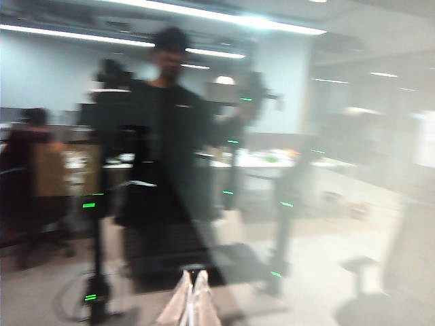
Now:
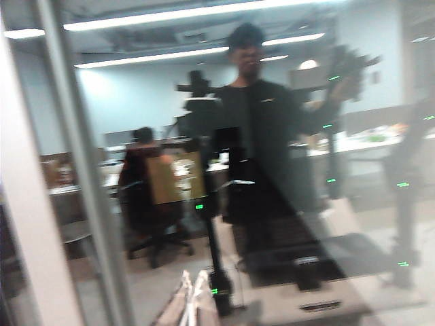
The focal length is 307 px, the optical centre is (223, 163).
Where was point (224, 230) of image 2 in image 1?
[114, 232]
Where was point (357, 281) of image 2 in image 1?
[235, 288]
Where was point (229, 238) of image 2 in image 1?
[118, 241]
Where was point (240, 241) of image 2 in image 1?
[129, 244]
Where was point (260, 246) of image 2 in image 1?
[150, 251]
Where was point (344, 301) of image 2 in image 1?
[221, 307]
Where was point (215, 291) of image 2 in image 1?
[93, 296]
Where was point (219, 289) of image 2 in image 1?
[97, 295]
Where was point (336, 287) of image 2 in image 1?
[216, 294]
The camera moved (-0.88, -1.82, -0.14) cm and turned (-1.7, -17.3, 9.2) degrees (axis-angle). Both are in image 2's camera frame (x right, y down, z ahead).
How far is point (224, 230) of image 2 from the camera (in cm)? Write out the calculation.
Same point in image 1: (114, 232)
Lens distortion: small
Without the rotation = (114, 232) rotated by (1.7, 17.3, -9.2) degrees = (222, 227)
Shift in y = 227 - 230 = -3 px, too small to triangulate
Depth ~ 152.6 cm
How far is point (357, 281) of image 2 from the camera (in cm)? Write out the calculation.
Same point in image 1: (235, 288)
Lens distortion: small
Without the rotation = (235, 288) rotated by (1.7, 17.3, -9.2) degrees = (352, 274)
Shift in y = 274 - 281 = -7 px, too small to triangulate
Depth ~ 111.3 cm
